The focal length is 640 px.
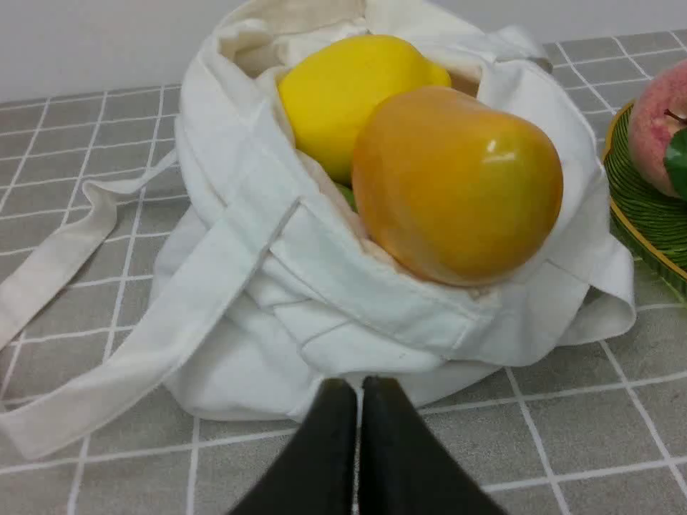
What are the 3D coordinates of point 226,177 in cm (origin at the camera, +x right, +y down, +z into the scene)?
(-4.2, -2.9, 23.4)

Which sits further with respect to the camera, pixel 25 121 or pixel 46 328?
pixel 25 121

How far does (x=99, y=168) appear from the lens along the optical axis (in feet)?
1.418

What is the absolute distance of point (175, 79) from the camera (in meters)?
0.520

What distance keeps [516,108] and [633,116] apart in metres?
0.139

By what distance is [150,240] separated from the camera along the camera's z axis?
0.370 metres

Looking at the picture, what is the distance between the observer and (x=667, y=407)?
260 millimetres

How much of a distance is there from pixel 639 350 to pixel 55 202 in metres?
0.340

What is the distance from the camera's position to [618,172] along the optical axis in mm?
372

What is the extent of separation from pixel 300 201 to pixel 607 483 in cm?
15.2

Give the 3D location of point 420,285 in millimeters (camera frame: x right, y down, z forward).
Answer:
(24, 9, 200)

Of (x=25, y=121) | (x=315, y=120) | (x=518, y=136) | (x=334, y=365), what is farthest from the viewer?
(x=25, y=121)

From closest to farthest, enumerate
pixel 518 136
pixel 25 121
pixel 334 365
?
pixel 518 136
pixel 334 365
pixel 25 121

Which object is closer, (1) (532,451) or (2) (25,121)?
(1) (532,451)

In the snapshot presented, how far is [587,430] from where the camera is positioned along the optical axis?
0.254 metres

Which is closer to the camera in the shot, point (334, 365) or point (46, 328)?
point (334, 365)

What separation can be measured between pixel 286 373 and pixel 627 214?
22.8 cm

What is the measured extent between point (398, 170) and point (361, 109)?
0.094 m

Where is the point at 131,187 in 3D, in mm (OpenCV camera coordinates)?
(-126, -42, 385)

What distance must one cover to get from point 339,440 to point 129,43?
0.476m

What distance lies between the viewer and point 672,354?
0.280 meters

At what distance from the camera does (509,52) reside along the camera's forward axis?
299mm

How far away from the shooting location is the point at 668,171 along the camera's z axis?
1.133 ft
